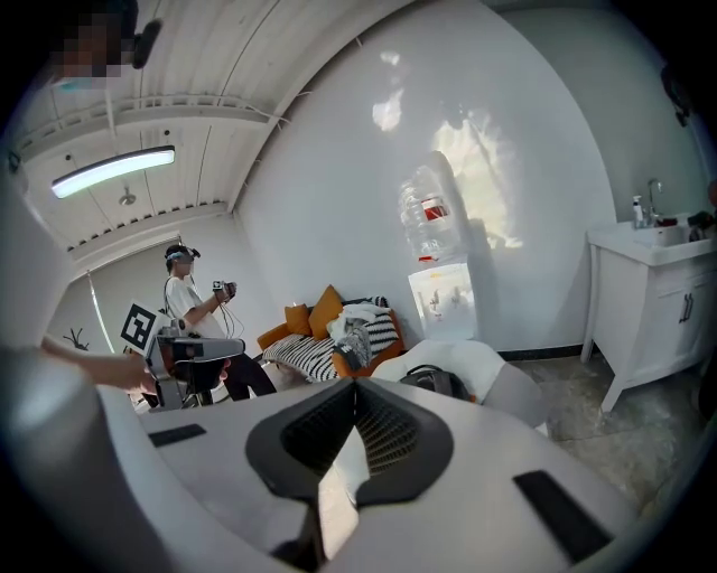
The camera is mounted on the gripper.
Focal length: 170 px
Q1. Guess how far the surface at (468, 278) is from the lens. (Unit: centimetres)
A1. 68.3 cm

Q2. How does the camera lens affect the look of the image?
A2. Strong fisheye distortion with dark corners

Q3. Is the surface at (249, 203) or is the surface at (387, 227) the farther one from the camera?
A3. the surface at (249, 203)

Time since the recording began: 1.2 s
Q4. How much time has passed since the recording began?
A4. 1.2 seconds

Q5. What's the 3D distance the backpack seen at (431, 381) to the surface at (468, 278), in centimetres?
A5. 47.1 cm

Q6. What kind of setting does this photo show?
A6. It shows an indoor room with white walls and a grey tiled floor.

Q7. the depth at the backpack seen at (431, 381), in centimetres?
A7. 59.6 cm

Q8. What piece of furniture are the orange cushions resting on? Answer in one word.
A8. Sofa

